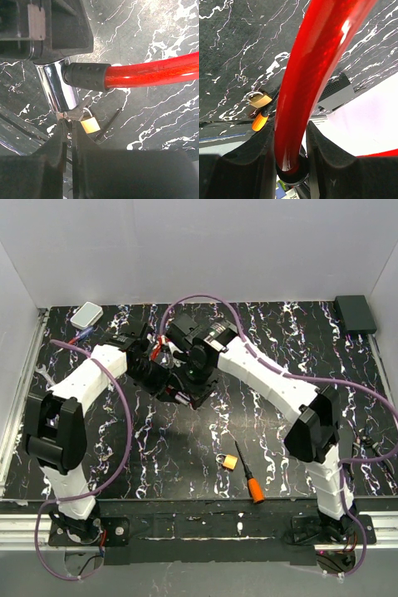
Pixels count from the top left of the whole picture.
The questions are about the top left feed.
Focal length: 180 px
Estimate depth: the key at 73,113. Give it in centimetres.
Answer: 13cm
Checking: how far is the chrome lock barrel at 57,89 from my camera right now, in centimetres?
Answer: 12cm
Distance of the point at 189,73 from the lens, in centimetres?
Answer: 9cm
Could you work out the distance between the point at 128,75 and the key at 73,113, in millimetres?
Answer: 54mm
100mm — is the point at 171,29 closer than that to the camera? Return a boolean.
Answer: false
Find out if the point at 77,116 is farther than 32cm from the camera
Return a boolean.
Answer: false
